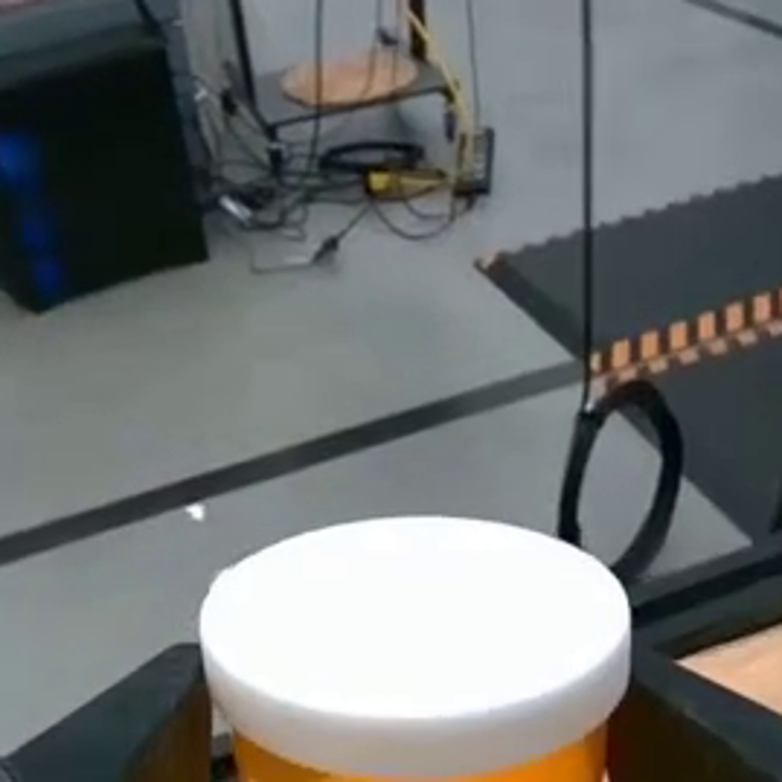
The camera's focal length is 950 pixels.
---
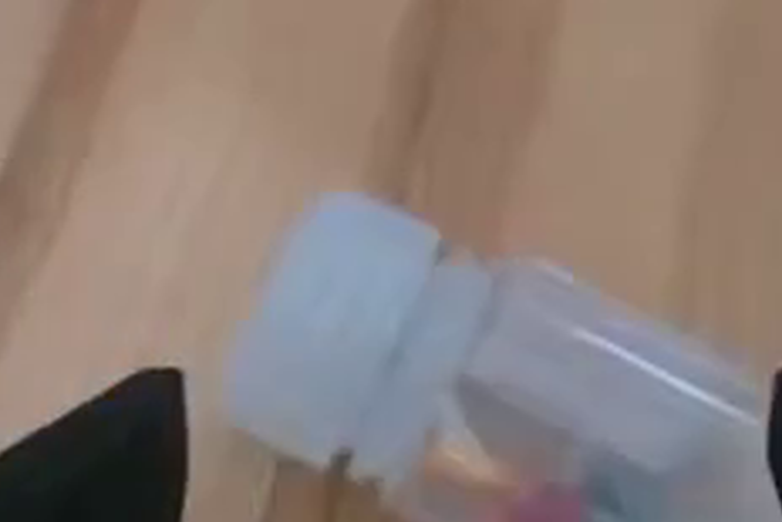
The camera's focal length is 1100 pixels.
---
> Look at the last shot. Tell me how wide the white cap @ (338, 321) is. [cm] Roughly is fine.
around 2 cm
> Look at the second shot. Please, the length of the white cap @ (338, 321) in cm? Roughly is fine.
around 3 cm
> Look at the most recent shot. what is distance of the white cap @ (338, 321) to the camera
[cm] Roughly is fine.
around 14 cm
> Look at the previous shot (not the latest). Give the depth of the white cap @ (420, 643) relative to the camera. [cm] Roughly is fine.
around 9 cm
